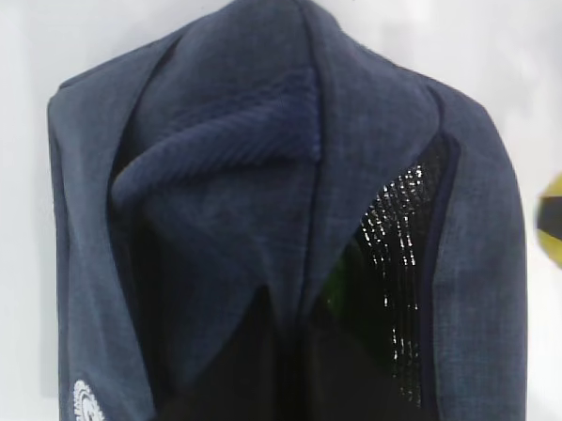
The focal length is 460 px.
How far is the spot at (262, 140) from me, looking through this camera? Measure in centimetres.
11.7 centimeters

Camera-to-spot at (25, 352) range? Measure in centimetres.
28.9 centimeters

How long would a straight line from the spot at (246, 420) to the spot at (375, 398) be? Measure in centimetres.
2.0 centimeters

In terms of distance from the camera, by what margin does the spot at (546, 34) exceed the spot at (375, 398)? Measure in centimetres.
35.5 centimeters

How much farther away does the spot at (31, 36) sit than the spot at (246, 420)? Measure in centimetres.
22.8 centimeters

